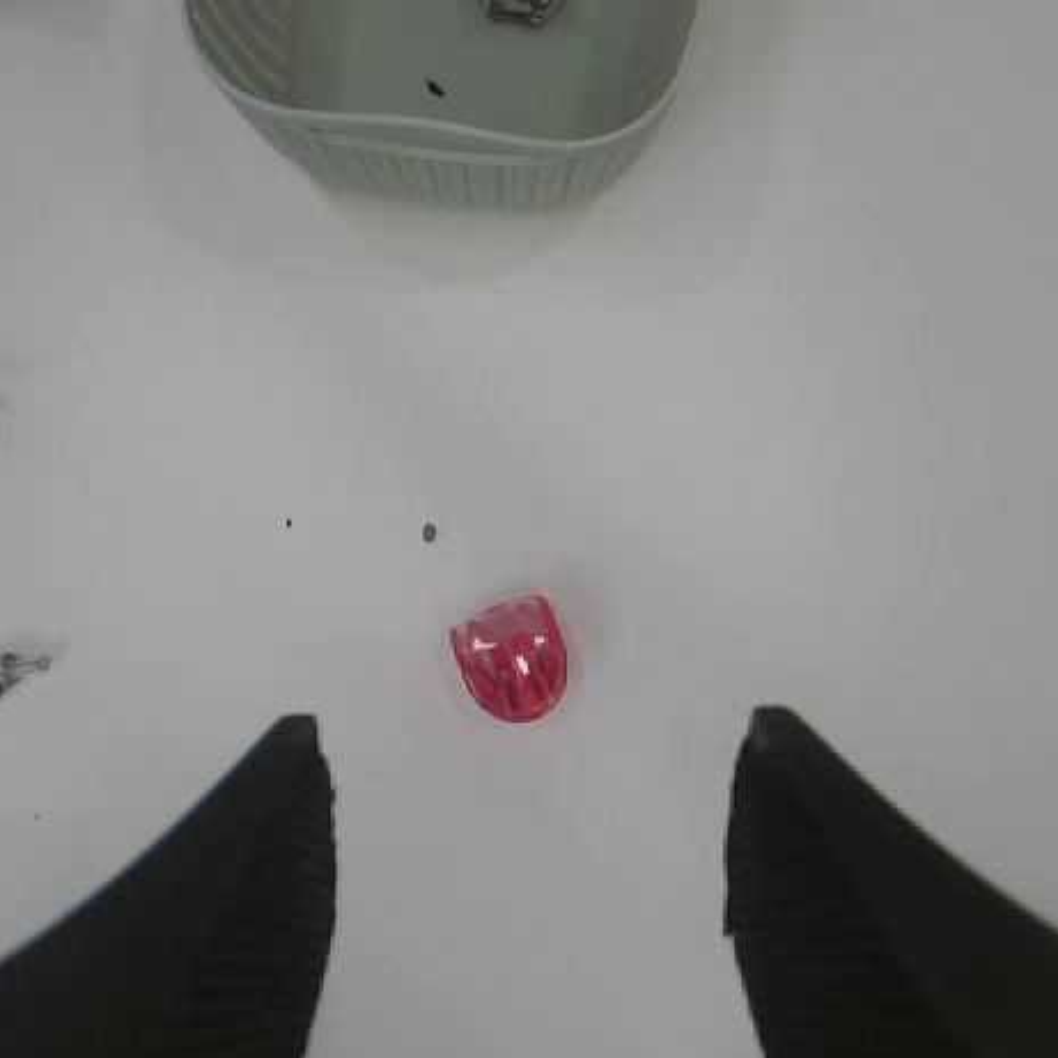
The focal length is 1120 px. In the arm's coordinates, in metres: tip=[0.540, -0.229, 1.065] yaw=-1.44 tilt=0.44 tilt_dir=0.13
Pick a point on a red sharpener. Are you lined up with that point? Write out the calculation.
Red sharpener: pixel (510, 657)
Going straight down, the gripper lands at: (512, 591)
Gap right in the image ≈ -0.001 m
Gap up in the image ≈ -0.021 m
Image right, in the arm's axes = (cos(yaw), sin(yaw)) = (cos(-1.44), sin(-1.44)) = (0.130, -0.991)
Image up, in the arm's axes = (-sin(yaw), cos(yaw)) = (0.991, 0.130)
Move = gap right · image right + gap up · image up = -0.001 · (0.130, -0.991) + (-0.021) · (0.991, 0.130) = (-0.021, -0.002) m
Target = tip + move = (0.540, -0.229) + (-0.021, -0.002) = (0.519, -0.231) m
Length of the move = √((-0.021)² + (-0.002)²) = 0.021 m
Lined up (within 0.02 m)? 0.021 ≥ 0.02, so no
